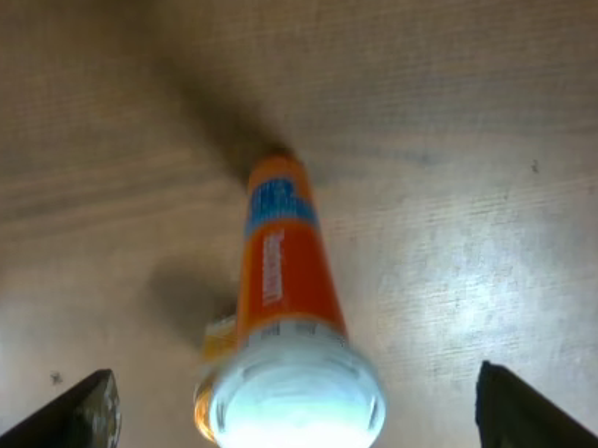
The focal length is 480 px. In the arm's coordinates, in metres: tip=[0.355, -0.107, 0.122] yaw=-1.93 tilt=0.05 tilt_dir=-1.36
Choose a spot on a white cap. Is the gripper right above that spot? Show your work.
White cap: at (311, 438)
Spot straight below the gripper: (268, 187)
Gap right in the image ≈ 0.006 m
Gap up in the image ≈ -0.008 m
Image right, in the arm's axes = (cos(yaw), sin(yaw)) = (cos(-1.93), sin(-1.93)) = (-0.352, -0.936)
Image up, in the arm's axes = (-sin(yaw), cos(yaw)) = (0.936, -0.352)
Move = gap right × image right + gap up × image up = 0.006 × (-0.352, -0.936) + (-0.008) × (0.936, -0.352) = (-0.010, -0.003) m
Goal = tip + move = (0.355, -0.107) + (-0.010, -0.003) = (0.345, -0.110) m
Length of the move = √((-0.010)² + (-0.003)²) = 0.010 m
Lined up (within 0.02 m)? 0.010 < 0.02, so yes
